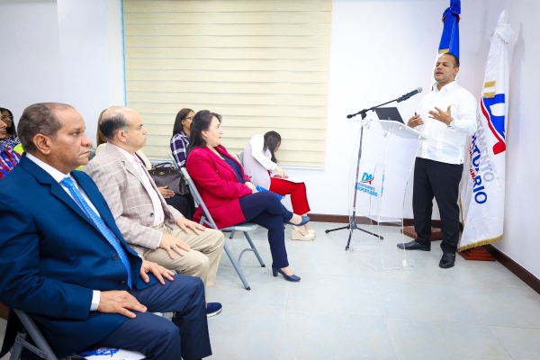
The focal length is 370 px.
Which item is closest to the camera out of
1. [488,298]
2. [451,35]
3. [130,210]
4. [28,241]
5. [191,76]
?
[28,241]

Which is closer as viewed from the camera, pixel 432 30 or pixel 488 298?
pixel 488 298

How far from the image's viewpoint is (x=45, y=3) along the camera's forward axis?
4.58 metres

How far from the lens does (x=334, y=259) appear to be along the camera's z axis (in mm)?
3359

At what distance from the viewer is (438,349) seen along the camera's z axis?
2059mm

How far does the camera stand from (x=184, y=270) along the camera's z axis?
1.95 meters

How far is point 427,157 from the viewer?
3352 mm

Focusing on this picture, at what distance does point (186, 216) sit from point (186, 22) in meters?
2.39

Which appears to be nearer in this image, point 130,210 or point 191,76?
point 130,210

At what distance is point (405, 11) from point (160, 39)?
9.11 ft

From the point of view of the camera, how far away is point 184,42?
4.36 metres

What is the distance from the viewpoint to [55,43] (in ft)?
15.2

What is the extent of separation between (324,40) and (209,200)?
2459 mm

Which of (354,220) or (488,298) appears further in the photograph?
(354,220)

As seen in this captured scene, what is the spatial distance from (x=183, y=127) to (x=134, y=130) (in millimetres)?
1835

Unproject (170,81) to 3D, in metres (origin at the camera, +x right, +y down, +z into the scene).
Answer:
(-1.18, -1.17, 4.46)

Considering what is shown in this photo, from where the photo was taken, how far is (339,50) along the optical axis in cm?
421

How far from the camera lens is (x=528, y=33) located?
3.01 meters

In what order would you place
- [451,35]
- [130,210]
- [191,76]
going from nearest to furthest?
[130,210]
[451,35]
[191,76]

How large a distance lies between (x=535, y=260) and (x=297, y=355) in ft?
6.81

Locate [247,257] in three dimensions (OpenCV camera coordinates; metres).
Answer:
(-0.20, 0.70, 3.39)

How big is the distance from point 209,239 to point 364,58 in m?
2.96

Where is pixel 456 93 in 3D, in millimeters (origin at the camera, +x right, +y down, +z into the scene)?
(1608, -748, 3225)
